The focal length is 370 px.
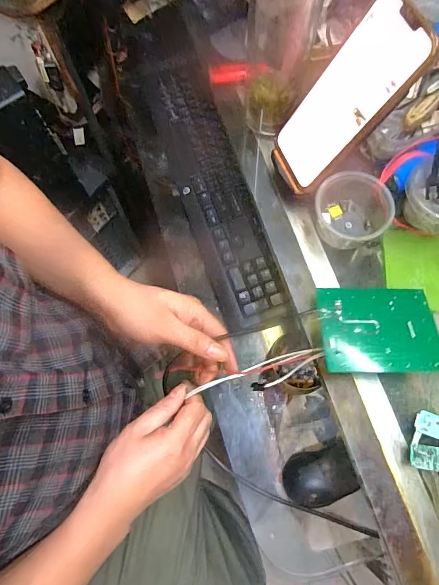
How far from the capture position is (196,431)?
0.380m

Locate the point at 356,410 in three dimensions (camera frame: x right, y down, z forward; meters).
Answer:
(0.134, 0.116, 0.358)

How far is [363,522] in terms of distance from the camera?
41.8 cm

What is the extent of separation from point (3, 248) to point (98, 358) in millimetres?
163

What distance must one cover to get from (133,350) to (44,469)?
215 millimetres

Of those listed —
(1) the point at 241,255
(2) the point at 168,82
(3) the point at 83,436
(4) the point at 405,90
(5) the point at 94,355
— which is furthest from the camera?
(2) the point at 168,82

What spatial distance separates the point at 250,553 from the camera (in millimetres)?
584

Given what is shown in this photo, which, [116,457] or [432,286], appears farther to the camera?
[432,286]

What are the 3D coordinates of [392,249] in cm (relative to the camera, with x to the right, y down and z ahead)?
(20.4, -5.0, 44.5)

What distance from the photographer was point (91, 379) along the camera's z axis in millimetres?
403

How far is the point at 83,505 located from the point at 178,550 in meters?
0.237

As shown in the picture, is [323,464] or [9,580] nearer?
[9,580]

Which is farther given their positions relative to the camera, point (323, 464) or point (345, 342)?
point (323, 464)

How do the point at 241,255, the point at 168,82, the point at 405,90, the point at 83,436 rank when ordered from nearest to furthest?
the point at 405,90
the point at 83,436
the point at 241,255
the point at 168,82

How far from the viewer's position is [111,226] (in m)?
1.034

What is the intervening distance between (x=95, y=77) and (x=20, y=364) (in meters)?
0.814

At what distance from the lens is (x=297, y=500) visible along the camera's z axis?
0.424 meters

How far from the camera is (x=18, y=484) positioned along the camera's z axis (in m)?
0.327

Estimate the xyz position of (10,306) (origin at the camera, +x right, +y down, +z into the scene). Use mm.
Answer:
(-176, 12, 316)

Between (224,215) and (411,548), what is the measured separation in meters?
0.452

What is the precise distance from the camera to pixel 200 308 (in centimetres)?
39.4

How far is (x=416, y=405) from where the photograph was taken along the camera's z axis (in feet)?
1.172

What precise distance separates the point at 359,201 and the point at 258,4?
24.9cm
